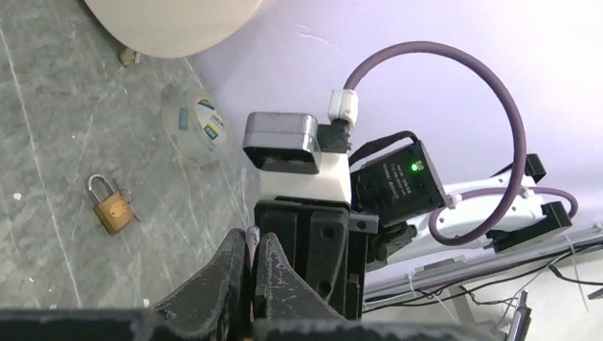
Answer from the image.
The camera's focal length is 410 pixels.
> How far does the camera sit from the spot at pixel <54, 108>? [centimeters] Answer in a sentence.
From where the picture was taken, the spot at pixel <54, 108> is about 38.8 centimeters away.
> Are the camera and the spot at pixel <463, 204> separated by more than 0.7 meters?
no
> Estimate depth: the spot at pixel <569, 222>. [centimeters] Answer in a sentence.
In this image, the depth of the spot at pixel <569, 222> is roughly 46.3 centimeters.
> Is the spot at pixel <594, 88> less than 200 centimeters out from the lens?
yes
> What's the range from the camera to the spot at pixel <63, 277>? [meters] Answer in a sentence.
The distance between the lens and the spot at pixel <63, 277> is 0.327 meters.
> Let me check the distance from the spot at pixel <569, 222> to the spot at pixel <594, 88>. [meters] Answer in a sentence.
From the spot at pixel <569, 222> to the spot at pixel <594, 88> it is 0.371 meters.
